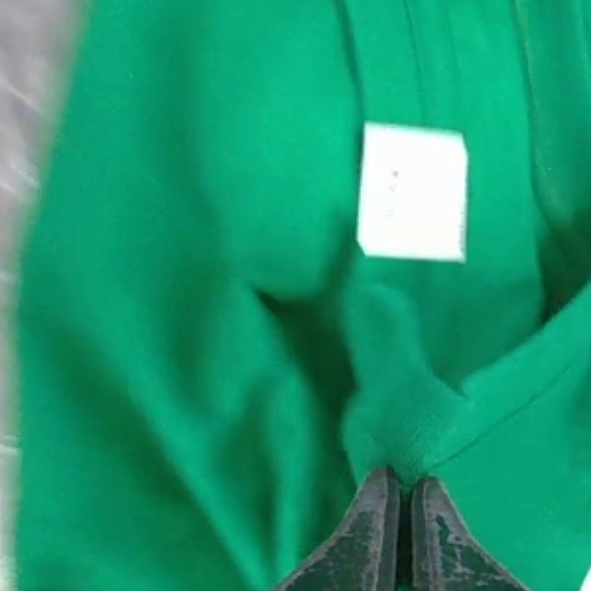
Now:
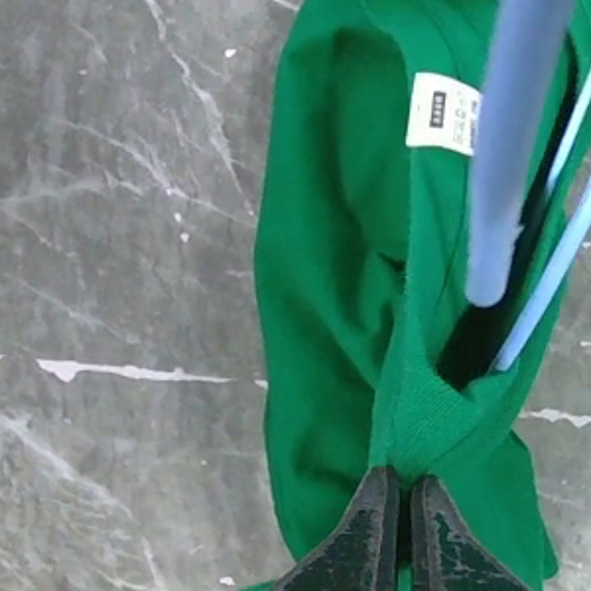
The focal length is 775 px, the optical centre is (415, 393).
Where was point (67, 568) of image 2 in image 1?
out of view
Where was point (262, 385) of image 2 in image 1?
[11, 453]
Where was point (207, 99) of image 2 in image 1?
out of view
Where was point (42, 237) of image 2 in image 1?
out of view
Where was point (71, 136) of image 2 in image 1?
out of view
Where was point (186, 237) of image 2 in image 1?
out of view
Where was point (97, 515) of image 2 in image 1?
out of view
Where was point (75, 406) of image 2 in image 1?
out of view
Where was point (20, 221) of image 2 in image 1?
out of view
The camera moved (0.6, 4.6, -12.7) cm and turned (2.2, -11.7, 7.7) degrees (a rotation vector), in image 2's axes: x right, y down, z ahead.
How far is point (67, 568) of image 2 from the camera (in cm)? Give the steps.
Same point in image 1: out of view, so can't triangulate
Depth by eye ≈ 39.4 cm
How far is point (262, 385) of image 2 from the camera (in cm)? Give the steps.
Same point in image 1: (11, 453)
Lens distortion: small
Without the rotation = (11, 453) rotated by (-2.2, 11.7, -7.7) degrees = (206, 517)
Disparity in y = 517 - 385 = 132 px
Pixels from centre = 517 - 393 = 124 px
Depth = (focal length · move down - pixels from centre · move ahead) / disparity = (775 · 4.6 - 124 · (-12.7)) / 132 = (3565 - (-1574.8)) / 132 = 5139.8 / 132 = 38.9 cm
